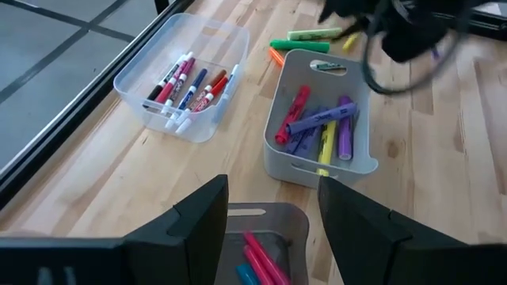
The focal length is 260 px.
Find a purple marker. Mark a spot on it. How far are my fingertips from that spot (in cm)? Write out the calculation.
Where the fingertips would meet: at (279, 190), depth ≈ 11.0 cm
Purple marker: at (344, 111), depth ≈ 40.1 cm
Forward = object depth − fingertip depth = 40.1 − 11.0 = 29.1 cm
Right of the fingertips ≈ 12.9 cm
Down from the fingertips ≈ -7.3 cm
Total distance = √(forward² + right² + down²) = √(29.1² + 12.9² + (-7.3)²) = 32.7 cm
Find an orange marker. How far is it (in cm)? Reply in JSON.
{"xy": [277, 56], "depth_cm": 50.3}
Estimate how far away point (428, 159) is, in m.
0.404
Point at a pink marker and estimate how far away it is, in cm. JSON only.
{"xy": [277, 274], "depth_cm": 29.0}
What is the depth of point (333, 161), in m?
0.384
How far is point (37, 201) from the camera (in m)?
0.333
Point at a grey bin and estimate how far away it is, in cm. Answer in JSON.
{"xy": [291, 169], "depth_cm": 32.6}
